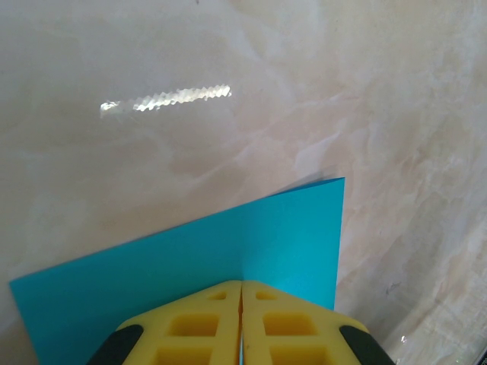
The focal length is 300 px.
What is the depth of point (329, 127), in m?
0.097
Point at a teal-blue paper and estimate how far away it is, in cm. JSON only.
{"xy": [278, 239], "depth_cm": 9.4}
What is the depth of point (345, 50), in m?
0.093
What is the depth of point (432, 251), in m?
0.176
